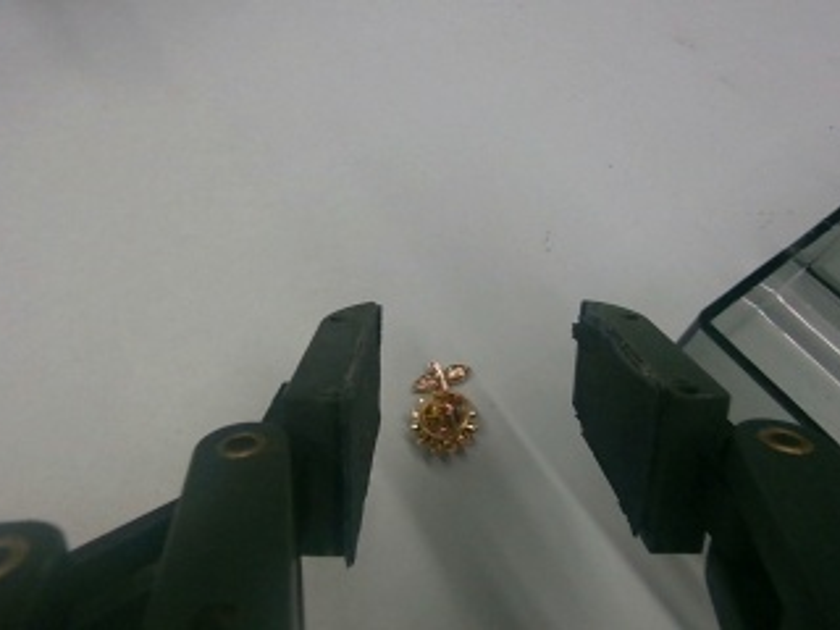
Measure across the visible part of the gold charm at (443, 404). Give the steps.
True size ~ 2.1 cm
Opposite edges: (443, 366), (443, 458)
Size in pixels = 458 - 366 = 92 px
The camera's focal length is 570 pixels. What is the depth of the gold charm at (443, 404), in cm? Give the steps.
Distance from the camera = focal length * true size / size in pixels = 570 * 2.1 / 92 = 13.0 cm
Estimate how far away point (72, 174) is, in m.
0.162
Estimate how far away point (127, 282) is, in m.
0.145
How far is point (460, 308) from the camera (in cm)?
14.4
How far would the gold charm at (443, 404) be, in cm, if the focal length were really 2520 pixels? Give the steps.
Distance from the camera = focal length * true size / size in pixels = 2520 * 2.1 / 92 = 57.5 cm
